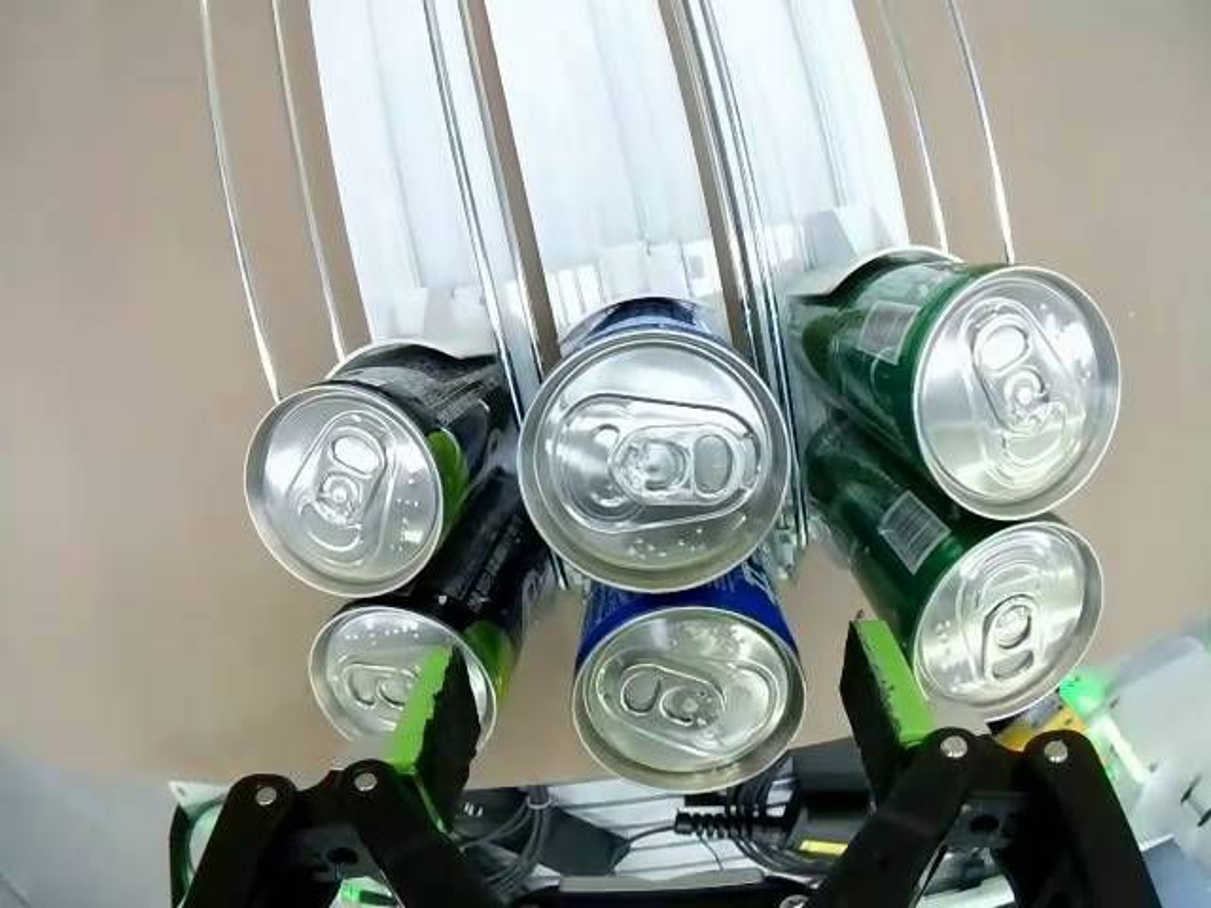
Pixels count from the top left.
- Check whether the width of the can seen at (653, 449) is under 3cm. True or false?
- false
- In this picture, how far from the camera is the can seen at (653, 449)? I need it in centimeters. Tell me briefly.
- Roughly 12.5cm from the viewpoint.
